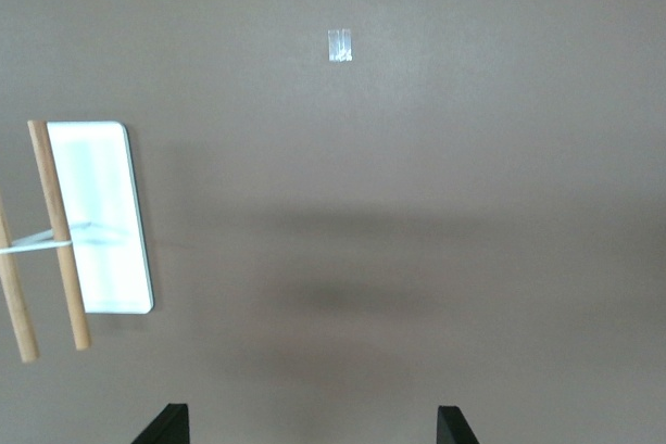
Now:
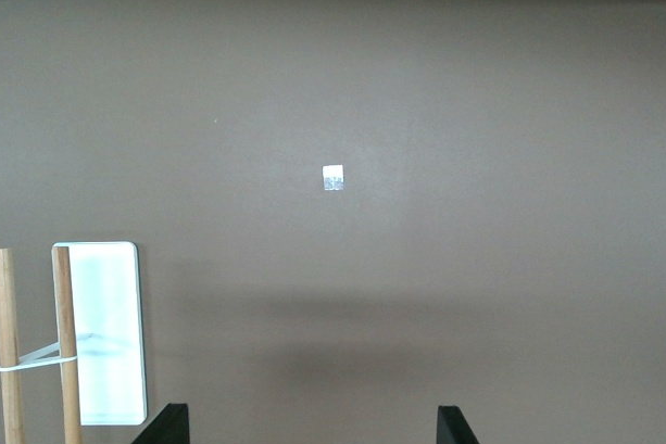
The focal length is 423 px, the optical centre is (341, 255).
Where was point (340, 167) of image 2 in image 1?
[348, 32]
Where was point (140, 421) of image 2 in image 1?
[147, 310]
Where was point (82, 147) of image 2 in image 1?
[50, 8]
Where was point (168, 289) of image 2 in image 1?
[164, 175]
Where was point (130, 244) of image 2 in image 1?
[119, 125]
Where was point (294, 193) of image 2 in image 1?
[296, 65]
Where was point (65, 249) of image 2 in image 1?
[42, 123]
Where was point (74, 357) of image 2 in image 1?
[68, 242]
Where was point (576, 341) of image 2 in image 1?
[600, 235]
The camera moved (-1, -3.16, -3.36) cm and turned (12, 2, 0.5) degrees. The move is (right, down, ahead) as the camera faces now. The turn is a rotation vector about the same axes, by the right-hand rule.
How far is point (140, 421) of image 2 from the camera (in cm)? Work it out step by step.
Same point in image 1: (147, 310)
Lens distortion: small
Corrected for the turn = (147, 310) rotated by (-12, -2, -0.5) degrees = (119, 408)
Shift in x = 119 − 140 = -21 px
Pixels from centre = 119 − 341 = -222 px
Depth = (focal length × move right − pixels from centre × move ahead) / shift = (423 × (-1) − (-222) × (-3.36)) / (-21) = (-423 − 745.92) / (-21) = -1168.92 / (-21) = 55.7 cm
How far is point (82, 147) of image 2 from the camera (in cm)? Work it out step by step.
Same point in image 1: (50, 8)
Lens distortion: small
Corrected for the turn = (50, 8) rotated by (-12, -2, -0.5) degrees = (54, 113)
Shift in y = 113 − 147 = -34 px
Pixels from centre = 113 − 255 = -142 px
Depth = (focal length × move down − pixels from centre × move ahead) / shift = (423 × (-3.16) − (-142) × (-3.36)) / (-34) = (-1336.68 − 477.12) / (-34) = -1813.8 / (-34) = 53.3 cm
